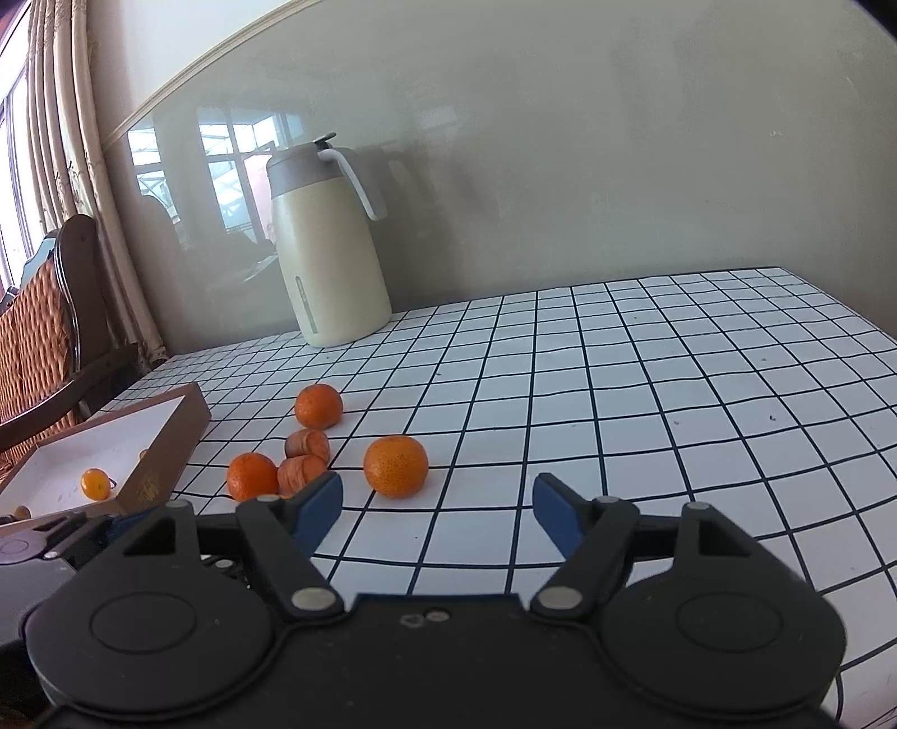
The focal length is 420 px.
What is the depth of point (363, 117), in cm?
52.1
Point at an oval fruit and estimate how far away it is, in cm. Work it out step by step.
Position in the image: (397, 464)
Edge pixels: (363, 466), (428, 466)
Size in pixels = 428 - 363 = 65 px
Real size: about 3.9 cm
Depth = focal length * real size / size in pixels = 420 * 3.9 / 65 = 25.2 cm
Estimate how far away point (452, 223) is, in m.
0.57
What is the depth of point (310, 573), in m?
0.06
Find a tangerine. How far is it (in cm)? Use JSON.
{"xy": [250, 471], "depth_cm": 26.1}
